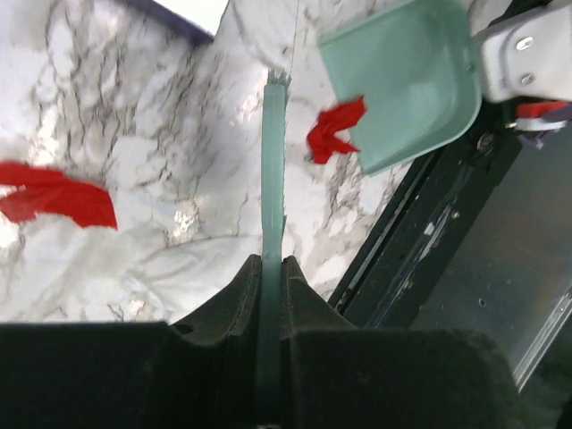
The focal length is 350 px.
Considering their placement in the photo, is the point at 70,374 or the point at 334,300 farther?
the point at 334,300

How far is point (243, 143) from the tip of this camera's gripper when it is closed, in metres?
0.185

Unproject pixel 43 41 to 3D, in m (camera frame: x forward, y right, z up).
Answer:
(0.228, -0.161, 0.117)

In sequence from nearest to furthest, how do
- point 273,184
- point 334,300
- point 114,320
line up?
1. point 273,184
2. point 114,320
3. point 334,300

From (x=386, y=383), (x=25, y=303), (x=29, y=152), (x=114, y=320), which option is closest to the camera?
(x=386, y=383)

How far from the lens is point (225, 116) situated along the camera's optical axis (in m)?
0.295

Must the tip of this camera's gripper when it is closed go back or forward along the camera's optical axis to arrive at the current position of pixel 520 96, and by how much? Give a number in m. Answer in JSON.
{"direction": "forward", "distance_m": 0.059}

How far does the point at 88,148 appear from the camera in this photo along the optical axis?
0.846ft

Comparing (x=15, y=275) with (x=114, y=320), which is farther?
(x=114, y=320)

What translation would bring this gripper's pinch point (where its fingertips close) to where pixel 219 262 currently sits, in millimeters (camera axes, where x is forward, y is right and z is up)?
(181, -59, -22)

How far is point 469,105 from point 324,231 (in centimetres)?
19.2

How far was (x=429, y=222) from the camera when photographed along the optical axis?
452 mm

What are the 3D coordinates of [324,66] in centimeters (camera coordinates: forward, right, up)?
(32.2, 3.4, 14.1)

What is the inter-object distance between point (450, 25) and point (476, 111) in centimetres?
8.5

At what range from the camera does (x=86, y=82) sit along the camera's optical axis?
0.803 ft

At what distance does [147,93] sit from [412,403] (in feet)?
0.933

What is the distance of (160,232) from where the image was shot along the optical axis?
30.0 centimetres

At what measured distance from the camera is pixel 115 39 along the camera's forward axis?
0.804 feet

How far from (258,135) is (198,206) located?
0.270ft

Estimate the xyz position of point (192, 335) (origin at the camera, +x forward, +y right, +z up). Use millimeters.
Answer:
(65, -18, -22)

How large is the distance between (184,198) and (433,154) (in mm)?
298

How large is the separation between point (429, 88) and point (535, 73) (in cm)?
17.4

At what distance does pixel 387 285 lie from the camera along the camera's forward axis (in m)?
0.453

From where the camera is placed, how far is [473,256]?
20.23 inches

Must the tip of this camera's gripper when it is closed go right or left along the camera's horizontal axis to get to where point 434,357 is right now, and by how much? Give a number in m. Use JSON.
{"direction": "right", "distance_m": 0.020}

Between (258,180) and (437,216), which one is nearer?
(258,180)

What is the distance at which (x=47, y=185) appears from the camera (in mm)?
249
